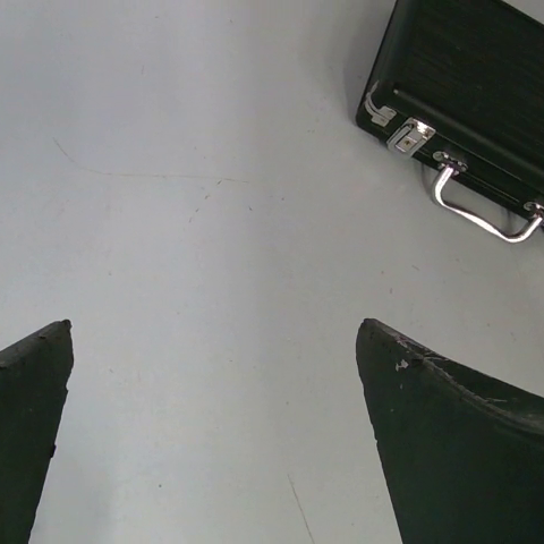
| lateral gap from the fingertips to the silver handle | Right: 253 mm. |
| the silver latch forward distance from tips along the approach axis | 304 mm. |
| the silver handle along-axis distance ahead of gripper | 259 mm. |
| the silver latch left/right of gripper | Right. |
